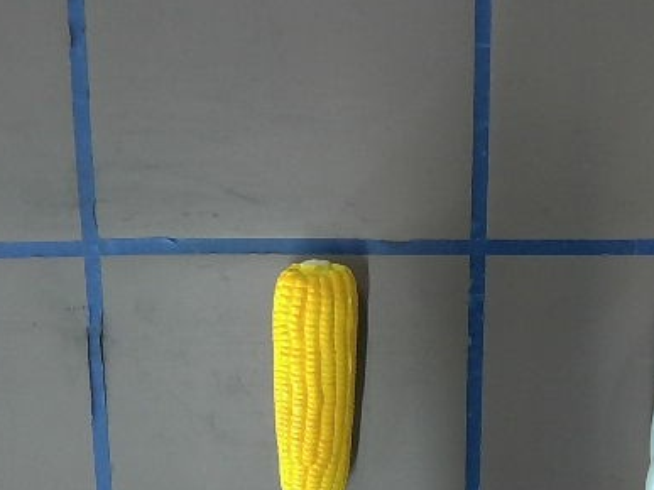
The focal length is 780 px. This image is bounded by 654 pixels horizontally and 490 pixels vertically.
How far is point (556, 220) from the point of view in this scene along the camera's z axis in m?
0.470

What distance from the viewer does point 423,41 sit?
18.16 inches

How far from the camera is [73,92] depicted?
48.3 cm

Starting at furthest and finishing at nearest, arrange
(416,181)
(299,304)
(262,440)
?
(262,440), (416,181), (299,304)

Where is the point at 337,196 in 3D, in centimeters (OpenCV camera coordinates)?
(0.6, -3.0, 48.0)

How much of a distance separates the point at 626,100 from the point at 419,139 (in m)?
0.125

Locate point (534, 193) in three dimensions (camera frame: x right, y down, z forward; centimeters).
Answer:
(12.7, -3.2, 46.9)

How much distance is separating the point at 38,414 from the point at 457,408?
0.881 ft

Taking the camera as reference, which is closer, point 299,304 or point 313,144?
point 299,304

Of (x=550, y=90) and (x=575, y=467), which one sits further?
(x=575, y=467)

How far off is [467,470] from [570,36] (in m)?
0.279

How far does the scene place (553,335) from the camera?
1.579ft

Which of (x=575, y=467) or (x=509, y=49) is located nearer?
(x=509, y=49)

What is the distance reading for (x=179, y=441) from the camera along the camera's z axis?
51.3 cm

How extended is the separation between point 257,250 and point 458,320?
133 mm

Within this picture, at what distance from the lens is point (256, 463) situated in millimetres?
511

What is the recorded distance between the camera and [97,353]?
507mm

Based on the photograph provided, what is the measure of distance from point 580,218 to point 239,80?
22.3 cm

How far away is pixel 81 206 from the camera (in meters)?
0.494

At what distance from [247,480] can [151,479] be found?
63mm

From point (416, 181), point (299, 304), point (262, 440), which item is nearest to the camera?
point (299, 304)

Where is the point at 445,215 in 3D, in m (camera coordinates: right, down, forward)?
(0.073, -0.018, 0.476)

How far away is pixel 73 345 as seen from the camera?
508 mm
